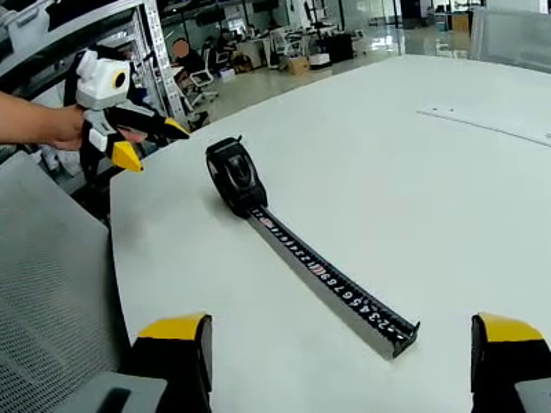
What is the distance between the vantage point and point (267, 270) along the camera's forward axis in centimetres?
27.9

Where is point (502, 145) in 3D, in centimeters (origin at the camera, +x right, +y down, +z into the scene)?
(33.1, -8.7, 33.1)

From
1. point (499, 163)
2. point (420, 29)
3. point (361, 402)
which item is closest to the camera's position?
point (361, 402)

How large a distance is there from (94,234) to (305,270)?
13.19 inches

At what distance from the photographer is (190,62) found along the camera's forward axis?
14.497 feet

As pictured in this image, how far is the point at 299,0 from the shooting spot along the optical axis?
488.5cm

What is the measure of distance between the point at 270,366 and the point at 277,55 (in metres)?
5.415

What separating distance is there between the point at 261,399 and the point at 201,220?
24.7cm

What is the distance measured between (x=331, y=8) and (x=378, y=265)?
250.76 inches

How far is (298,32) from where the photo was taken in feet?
14.652

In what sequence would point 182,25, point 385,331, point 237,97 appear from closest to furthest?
point 385,331, point 237,97, point 182,25

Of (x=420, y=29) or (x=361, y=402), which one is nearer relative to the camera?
(x=361, y=402)

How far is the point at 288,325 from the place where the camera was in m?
0.224

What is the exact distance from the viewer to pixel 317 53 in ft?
14.246

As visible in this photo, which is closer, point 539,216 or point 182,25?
point 539,216

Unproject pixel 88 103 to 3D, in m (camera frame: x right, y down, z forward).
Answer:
(-0.269, -0.131, 0.332)

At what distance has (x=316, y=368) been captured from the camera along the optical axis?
188 mm

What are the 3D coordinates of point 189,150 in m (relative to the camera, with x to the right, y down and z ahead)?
(-0.191, -0.117, 0.614)

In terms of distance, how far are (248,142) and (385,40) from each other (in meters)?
5.316

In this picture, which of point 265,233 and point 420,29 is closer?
point 265,233

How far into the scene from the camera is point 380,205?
1.012 feet

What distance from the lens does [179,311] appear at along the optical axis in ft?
0.866

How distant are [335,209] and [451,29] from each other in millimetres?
6244
